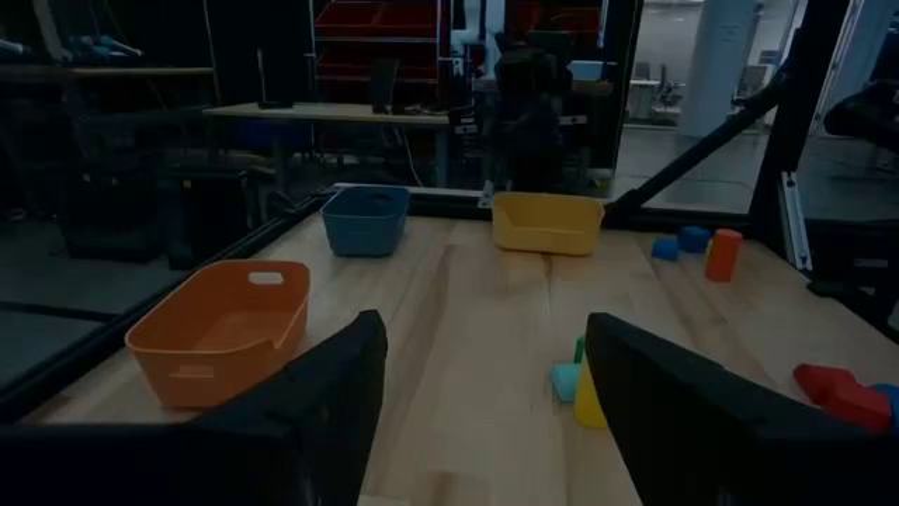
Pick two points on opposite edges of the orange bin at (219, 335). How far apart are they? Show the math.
Physical span ≈ 15.7 cm
Opposite edges: (146, 375), (309, 279)
Apparent span = √((309 - 146)² + (375 - 279)²) = 189 px
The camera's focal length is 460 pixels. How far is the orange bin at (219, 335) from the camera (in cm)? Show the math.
Distance = focal length × physical span / apparent span = 460 × 15.7 / 189 = 38.2 cm
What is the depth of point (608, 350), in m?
0.10
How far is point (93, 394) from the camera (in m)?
0.35
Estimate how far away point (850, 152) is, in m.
4.37
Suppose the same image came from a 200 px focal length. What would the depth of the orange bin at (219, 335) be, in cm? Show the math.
Distance = focal length × physical span / apparent span = 200 × 15.7 / 189 = 16.6 cm
